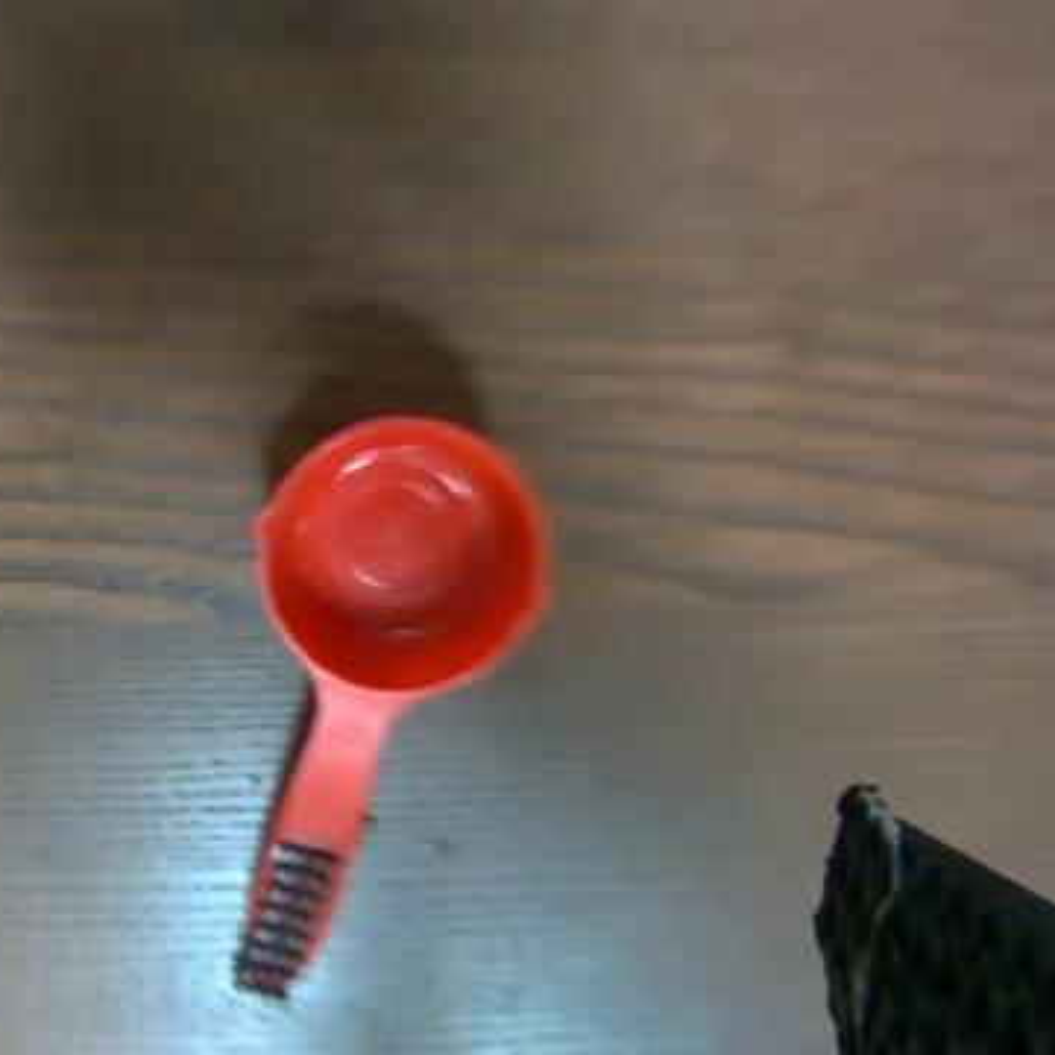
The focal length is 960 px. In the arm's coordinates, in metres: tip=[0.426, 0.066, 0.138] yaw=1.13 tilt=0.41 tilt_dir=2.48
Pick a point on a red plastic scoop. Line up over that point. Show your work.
Red plastic scoop: at (400, 523)
Going straight down, the gripper lands at: (329, 643)
Error right in the image ≈ 0.017 m
Error up in the image ≈ 0.028 m
Image right, in the arm's axes = (cos(yaw), sin(yaw)) = (cos(1.13), sin(1.13)) = (0.427, 0.904)
Image up, in the arm's axes = (-sin(yaw), cos(yaw)) = (-0.904, 0.427)
Move = error right × image right + error up × image up = 0.017 × (0.427, 0.904) + 0.028 × (-0.904, 0.427) = (-0.018, 0.027) m
Goal = tip + move = (0.426, 0.066) + (-0.018, 0.027) = (0.408, 0.093) m
Length of the move = √((-0.018)² + 0.027²) = 0.032 m
Already lined up (within 0.02 m)? 0.032 ≥ 0.02, so no
